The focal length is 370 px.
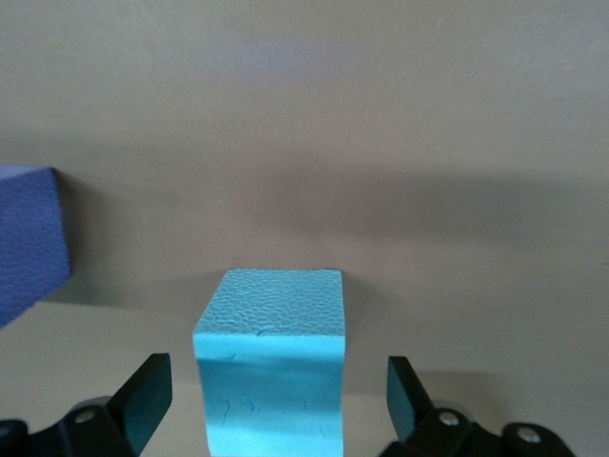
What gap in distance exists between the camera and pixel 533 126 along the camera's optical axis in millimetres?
166

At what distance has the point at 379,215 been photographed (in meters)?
0.18

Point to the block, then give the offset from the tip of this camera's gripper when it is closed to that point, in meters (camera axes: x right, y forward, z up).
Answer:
(270, 367), offset (-0.003, -0.025, 0.008)

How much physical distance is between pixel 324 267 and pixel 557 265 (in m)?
0.12

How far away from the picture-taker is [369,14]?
153 mm

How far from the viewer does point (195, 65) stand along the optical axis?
0.16 m

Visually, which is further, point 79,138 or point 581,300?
point 581,300

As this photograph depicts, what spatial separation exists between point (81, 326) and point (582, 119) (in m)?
0.28

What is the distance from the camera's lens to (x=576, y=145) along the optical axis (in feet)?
0.55

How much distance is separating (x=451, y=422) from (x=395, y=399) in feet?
0.11

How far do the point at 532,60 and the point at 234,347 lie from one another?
0.17 metres

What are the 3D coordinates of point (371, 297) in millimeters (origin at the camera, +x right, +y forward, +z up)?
(34, 196, -36)

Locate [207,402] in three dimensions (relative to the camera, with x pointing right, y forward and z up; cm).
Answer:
(-3.9, 14.5, -6.8)

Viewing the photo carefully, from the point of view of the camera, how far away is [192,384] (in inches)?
8.54

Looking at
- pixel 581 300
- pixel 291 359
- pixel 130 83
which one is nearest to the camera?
pixel 291 359

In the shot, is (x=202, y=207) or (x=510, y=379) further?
(x=510, y=379)

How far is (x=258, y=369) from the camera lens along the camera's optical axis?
14.0 cm

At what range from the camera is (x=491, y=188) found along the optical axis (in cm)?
17.5
